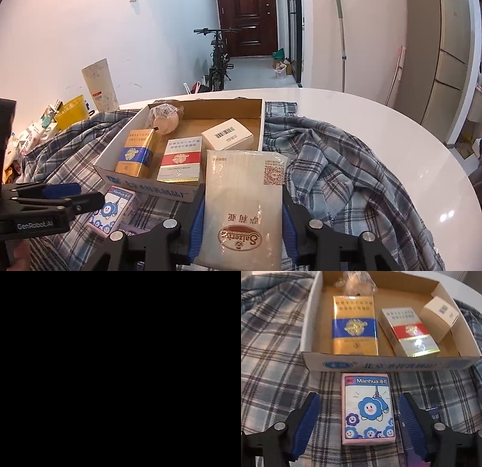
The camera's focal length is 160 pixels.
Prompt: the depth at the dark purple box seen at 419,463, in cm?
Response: 13

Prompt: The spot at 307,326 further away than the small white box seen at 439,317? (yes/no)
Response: No

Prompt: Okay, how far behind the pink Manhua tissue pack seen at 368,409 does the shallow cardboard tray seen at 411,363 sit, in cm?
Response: 3

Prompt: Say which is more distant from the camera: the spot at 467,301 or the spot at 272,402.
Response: spot at 467,301

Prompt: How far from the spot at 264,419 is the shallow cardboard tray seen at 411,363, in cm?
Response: 18

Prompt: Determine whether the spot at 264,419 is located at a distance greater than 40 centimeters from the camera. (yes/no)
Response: No

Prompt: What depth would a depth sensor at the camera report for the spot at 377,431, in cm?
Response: 13

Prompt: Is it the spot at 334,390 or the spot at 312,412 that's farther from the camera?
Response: spot at 334,390

